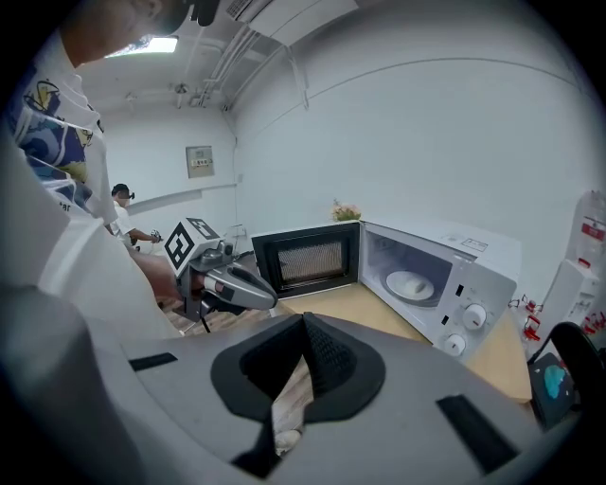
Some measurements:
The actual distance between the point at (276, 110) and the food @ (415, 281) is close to 2.31m.
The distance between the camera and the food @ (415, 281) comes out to 0.38m.
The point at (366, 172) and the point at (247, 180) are 2.06m apart.
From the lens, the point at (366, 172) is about 1.07m away.
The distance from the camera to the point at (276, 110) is 1.51m.
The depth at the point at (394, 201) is 0.98m.
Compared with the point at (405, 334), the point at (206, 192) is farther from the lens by 2.03m.
